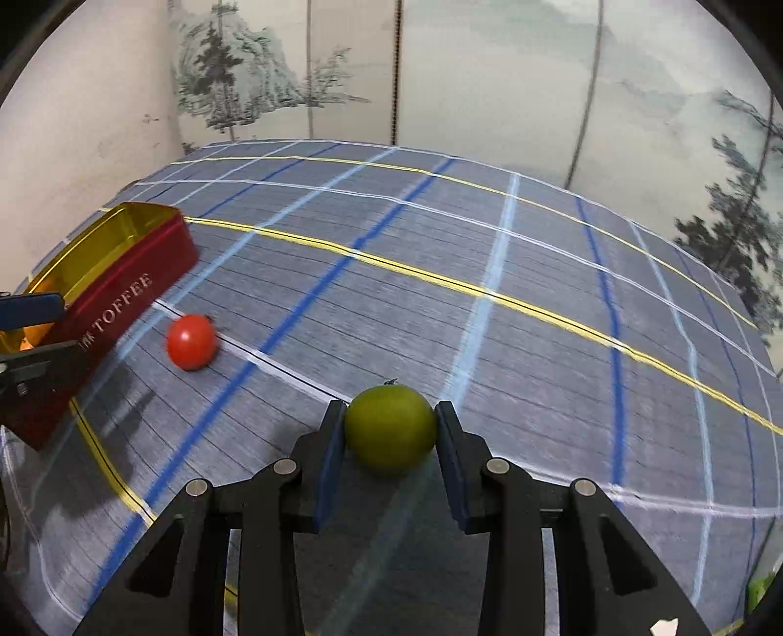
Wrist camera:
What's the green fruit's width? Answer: Something like 33 millimeters.
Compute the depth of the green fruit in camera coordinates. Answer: 99 millimeters from the camera.
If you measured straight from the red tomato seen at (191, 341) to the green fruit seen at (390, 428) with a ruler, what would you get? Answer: Close to 112 millimeters.
